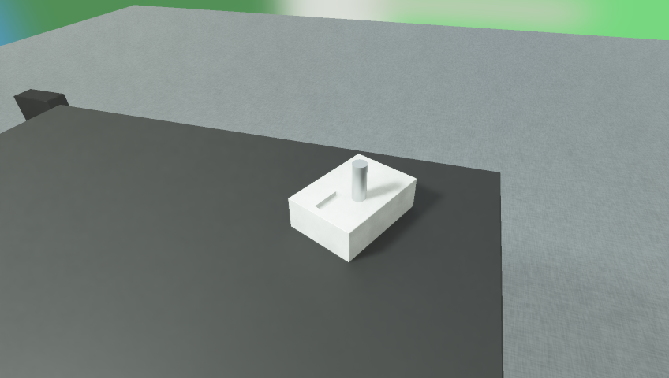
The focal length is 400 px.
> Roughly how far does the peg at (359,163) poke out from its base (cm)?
5
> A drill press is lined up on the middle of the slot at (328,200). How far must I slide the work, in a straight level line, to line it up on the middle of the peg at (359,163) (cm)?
4
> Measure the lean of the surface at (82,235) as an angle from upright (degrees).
90
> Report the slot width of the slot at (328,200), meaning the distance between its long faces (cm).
1
